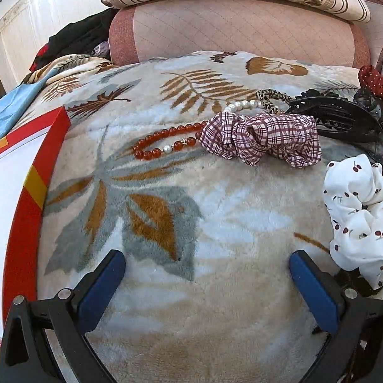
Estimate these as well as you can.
Question: Nearer to camera: the plaid scrunchie near (263, 139), or the spot at pixel (204, 312)?
[A] the plaid scrunchie near (263, 139) [B] the spot at pixel (204, 312)
Answer: B

Question: depth from camera for the spot at pixel (168, 332)
[A] 8 cm [B] 13 cm
Answer: A

Question: Let me know the depth of the white cherry scrunchie near (367, 217).
[A] 13 cm [B] 7 cm [C] 2 cm [D] 4 cm
Answer: B

Question: More than 50 cm between the camera and the spot at pixel (154, 60)?
[A] Yes [B] No
Answer: B

Question: What's the distance from my viewpoint to the leaf-patterned blanket near (209, 211)?
[A] 12 cm [B] 7 cm
Answer: A

Question: I want to know how far the spot at pixel (315, 188) is from the camera.
[A] 12 cm [B] 18 cm [C] 27 cm [D] 40 cm
Answer: A

